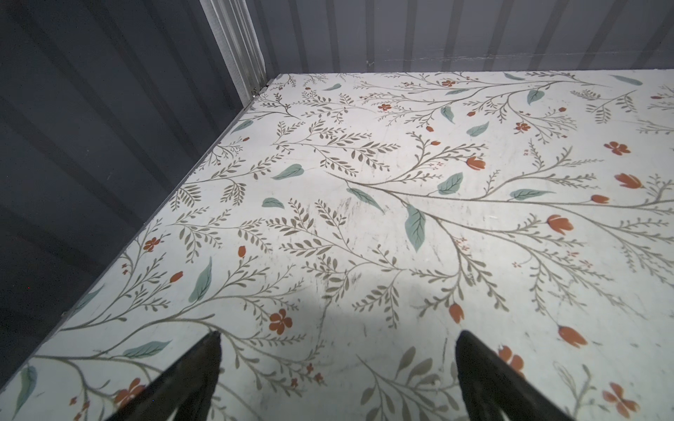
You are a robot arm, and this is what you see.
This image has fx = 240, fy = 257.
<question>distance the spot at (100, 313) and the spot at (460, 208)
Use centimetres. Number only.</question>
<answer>27.6</answer>
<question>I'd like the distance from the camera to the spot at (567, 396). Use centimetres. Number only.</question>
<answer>11.3</answer>
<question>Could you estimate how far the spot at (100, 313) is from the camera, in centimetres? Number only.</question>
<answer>17.0</answer>
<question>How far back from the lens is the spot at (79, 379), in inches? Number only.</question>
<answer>5.7</answer>
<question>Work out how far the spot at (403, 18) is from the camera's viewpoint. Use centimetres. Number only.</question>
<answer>32.5</answer>
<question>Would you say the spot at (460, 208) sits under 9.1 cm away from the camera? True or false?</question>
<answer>false</answer>
